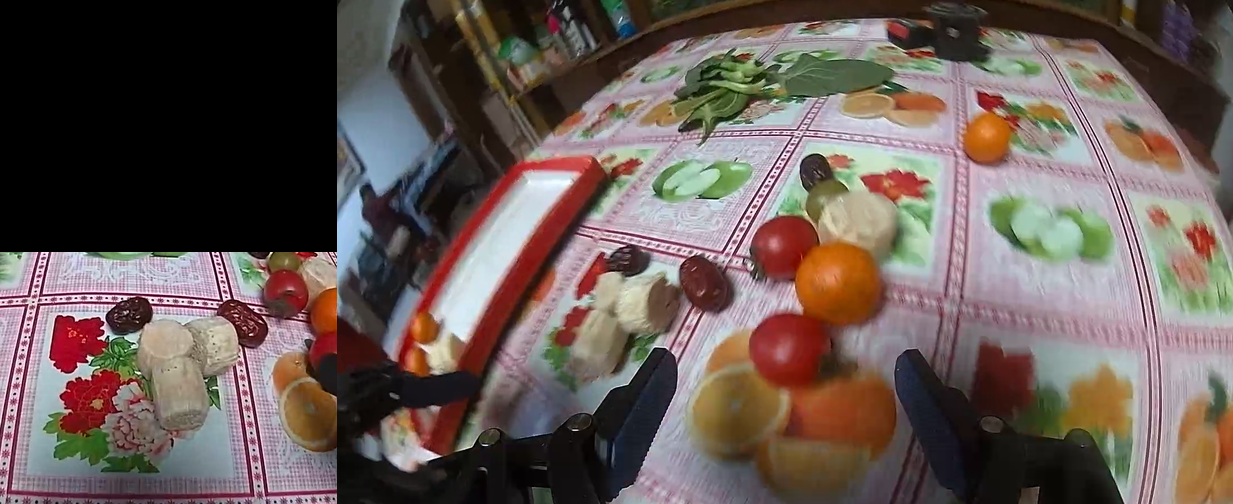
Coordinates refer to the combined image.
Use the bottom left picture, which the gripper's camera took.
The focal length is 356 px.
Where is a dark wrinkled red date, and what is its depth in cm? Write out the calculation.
Position in the image: (130, 314)
Endpoints: (107, 325), (152, 307)
Size in pixels = sqrt((152 - 107)^2 + (325 - 307)^2) = 48 px
True size: about 2.6 cm
Depth = focal length * true size / size in pixels = 356 * 2.6 / 48 = 19.3 cm
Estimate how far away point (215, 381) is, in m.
0.185
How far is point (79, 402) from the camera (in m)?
0.176
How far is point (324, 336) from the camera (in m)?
0.175
